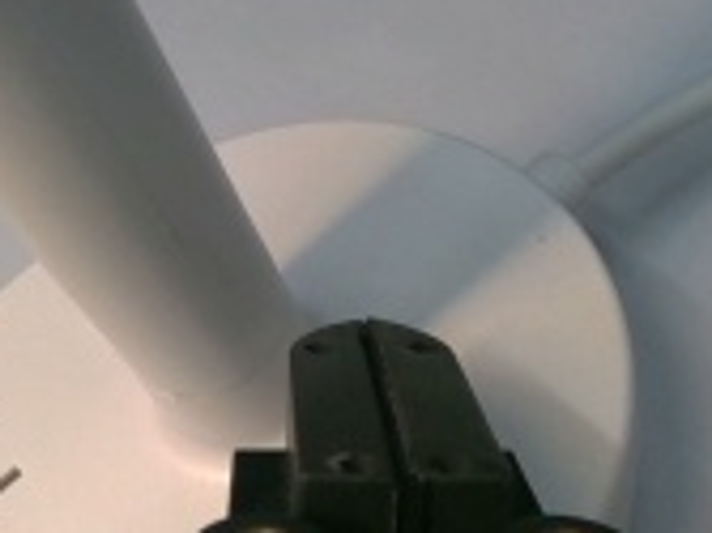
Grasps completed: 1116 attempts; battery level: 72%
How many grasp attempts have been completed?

1116 grasp attempts have been completed.

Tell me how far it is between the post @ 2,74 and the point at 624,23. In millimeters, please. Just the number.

156

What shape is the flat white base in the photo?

Round, like a disc

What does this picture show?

A closed dark gripper is in front of a thick white post standing on a round white base.

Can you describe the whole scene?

A thick, pale post rises from a round white base on a light surface, with a white cord or tube joining the base's edge at the right. Dark gripper fingers, pressed together, reach in from the bottom. Soft shadows fall across the base and the surface around it.

